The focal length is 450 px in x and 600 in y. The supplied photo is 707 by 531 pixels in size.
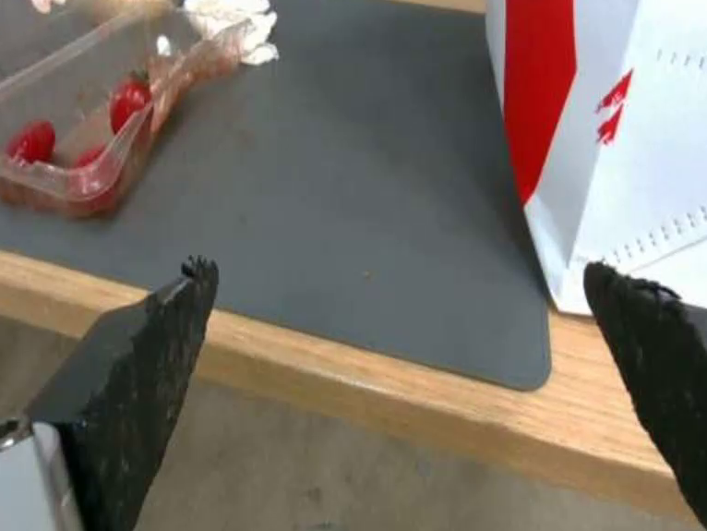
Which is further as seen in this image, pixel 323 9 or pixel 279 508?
pixel 279 508

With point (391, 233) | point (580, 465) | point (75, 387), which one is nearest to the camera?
point (75, 387)

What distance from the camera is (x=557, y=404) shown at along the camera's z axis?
20.4cm

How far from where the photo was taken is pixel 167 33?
40.1cm

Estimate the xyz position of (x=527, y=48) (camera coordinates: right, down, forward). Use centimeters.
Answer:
(8.6, -8.1, 22.0)

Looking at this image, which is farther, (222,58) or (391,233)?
(222,58)

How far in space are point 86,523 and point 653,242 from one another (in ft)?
0.74

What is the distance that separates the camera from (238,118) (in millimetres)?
341

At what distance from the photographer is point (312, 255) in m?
0.26

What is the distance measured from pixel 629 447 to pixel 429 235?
13.2cm

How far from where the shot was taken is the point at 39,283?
0.791ft

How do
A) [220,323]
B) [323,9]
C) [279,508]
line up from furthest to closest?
[279,508], [323,9], [220,323]

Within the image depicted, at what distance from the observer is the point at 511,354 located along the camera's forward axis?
21.8cm

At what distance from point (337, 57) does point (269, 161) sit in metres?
0.14

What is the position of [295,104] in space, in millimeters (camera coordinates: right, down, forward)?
(-45, -95, 358)

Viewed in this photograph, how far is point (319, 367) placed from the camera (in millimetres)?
212

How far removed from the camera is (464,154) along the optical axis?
1.065ft

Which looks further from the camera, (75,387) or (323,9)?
(323,9)

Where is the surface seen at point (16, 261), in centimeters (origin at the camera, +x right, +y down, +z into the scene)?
(-18.3, -0.1, 24.8)

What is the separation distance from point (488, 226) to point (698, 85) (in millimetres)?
124

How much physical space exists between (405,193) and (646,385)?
20.6cm

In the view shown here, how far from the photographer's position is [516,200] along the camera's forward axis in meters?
0.29

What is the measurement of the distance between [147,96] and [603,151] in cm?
26.2
